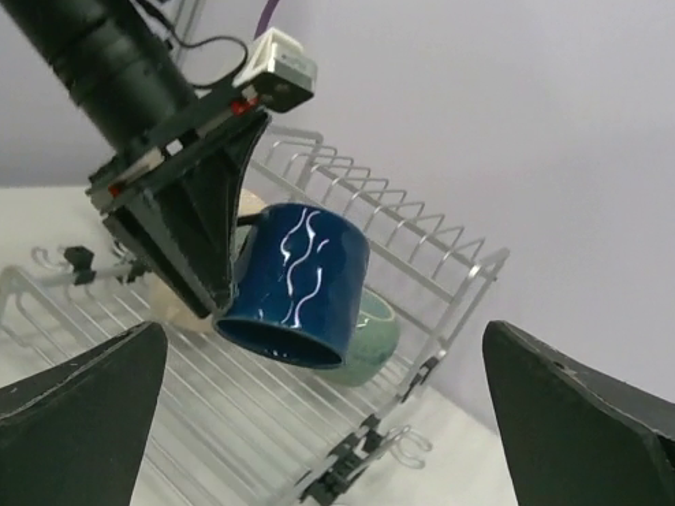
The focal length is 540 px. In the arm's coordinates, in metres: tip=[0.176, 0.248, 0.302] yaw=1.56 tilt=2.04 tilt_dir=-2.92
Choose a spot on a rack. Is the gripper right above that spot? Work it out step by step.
Rack: pixel (253, 438)
Where the gripper would land: below the image
Offset right in the image ≈ 0.049 m
Offset up in the image ≈ 0.300 m
Image right, in the arm's axes = (cos(yaw), sin(yaw)) = (cos(1.56), sin(1.56)) = (0.011, 1.000)
Image up, in the arm's axes = (-sin(yaw), cos(yaw)) = (-1.000, 0.011)
Move = offset right × image right + offset up × image up = 0.049 × (0.011, 1.000) + 0.300 × (-1.000, 0.011) = (-0.299, 0.052) m
Target = tip + move = (0.176, 0.248) + (-0.299, 0.052) = (-0.123, 0.300) m
Length of the move = √((-0.299)² + 0.052²) = 0.303 m
Lined up (within 0.02 m)? 0.303 ≥ 0.02, so no
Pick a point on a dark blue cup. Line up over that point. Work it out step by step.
Dark blue cup: pixel (302, 261)
Where the gripper would land: below the image
Offset right in the image ≈ 0.003 m
Offset up in the image ≈ 0.161 m
Image right, in the arm's axes = (cos(yaw), sin(yaw)) = (cos(1.56), sin(1.56)) = (0.011, 1.000)
Image up, in the arm's axes = (-sin(yaw), cos(yaw)) = (-1.000, 0.011)
Move = offset right × image right + offset up × image up = 0.003 × (0.011, 1.000) + 0.161 × (-1.000, 0.011) = (-0.161, 0.005) m
Target = tip + move = (0.176, 0.248) + (-0.161, 0.005) = (0.015, 0.253) m
Length of the move = √((-0.161)² + 0.005²) = 0.161 m
Lined up already (within 0.02 m)? 0.161 ≥ 0.02, so no
